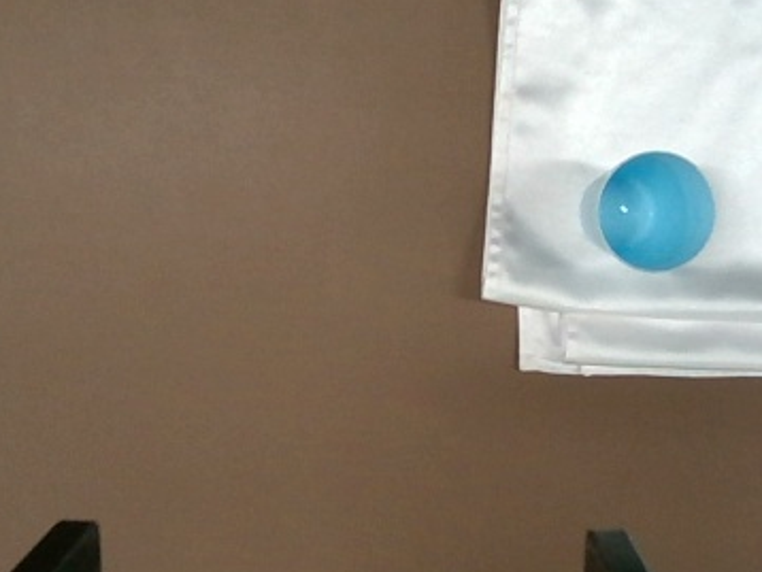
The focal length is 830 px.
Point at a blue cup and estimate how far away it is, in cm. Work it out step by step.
Pixel: (654, 209)
Endpoints: (611, 252), (697, 166)
Span in the image = sqrt((697 - 611)^2 + (252 - 166)^2) = 122 px
Actual span ≈ 7.8 cm
Depth = focal length * actual span / span in the image = 830 * 7.8 / 122 = 53.1 cm
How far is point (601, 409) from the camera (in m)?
0.607
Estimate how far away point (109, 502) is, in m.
0.624
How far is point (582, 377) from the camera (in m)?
0.605
